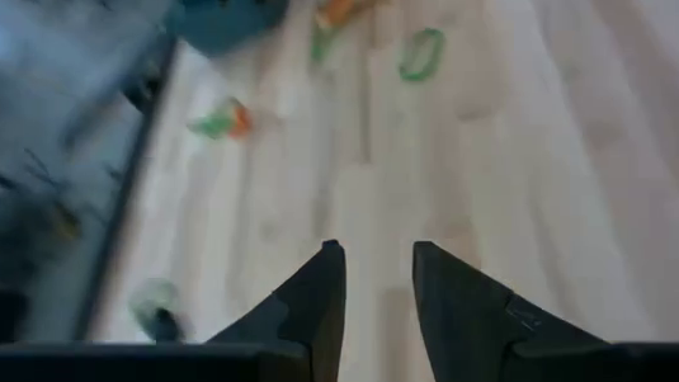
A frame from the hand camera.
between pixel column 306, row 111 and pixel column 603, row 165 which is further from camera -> Pixel column 306, row 111.
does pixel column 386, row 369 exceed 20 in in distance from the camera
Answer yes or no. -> No.
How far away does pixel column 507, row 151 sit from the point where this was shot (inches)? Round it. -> 13 in.
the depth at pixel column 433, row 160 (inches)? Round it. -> 15 in.
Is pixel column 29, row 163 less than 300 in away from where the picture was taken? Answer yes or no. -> Yes.
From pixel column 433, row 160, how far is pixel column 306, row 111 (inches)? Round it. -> 7 in.
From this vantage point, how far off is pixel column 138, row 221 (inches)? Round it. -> 23 in.
